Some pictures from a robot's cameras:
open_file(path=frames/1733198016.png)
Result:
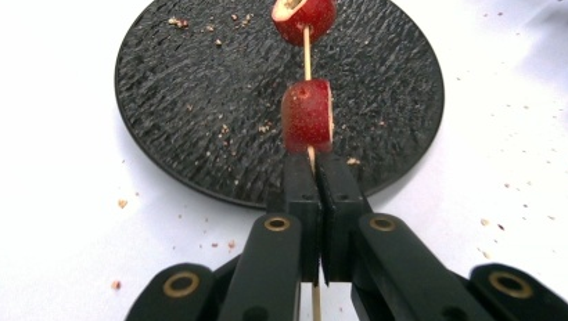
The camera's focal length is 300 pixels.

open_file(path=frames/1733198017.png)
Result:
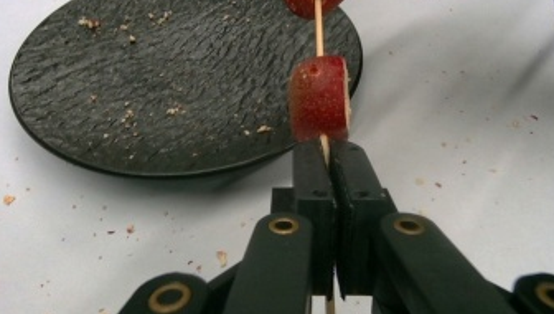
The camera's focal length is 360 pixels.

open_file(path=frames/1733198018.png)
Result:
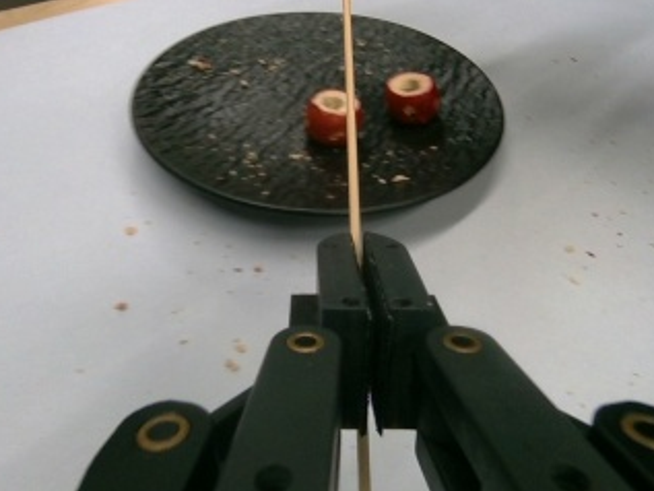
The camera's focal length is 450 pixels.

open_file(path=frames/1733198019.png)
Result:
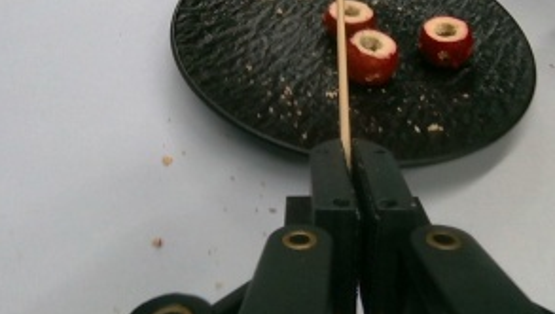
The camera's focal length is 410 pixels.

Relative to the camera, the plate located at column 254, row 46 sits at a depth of 0.239 meters.
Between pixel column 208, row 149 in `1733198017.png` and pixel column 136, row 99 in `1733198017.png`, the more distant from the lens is pixel column 136, row 99 in `1733198017.png`.
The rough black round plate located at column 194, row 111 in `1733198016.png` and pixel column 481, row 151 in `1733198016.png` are 0.188 meters apart.
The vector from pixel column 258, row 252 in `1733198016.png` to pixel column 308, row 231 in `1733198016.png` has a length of 0.020 meters.
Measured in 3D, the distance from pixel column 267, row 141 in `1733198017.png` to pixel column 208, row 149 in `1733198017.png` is 0.030 meters.
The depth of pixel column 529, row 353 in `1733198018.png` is 0.178 meters.
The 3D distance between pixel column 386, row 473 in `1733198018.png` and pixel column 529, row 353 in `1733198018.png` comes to 0.075 meters.
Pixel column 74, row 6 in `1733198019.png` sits 0.274 meters from the camera.
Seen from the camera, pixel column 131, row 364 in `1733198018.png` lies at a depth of 0.166 meters.
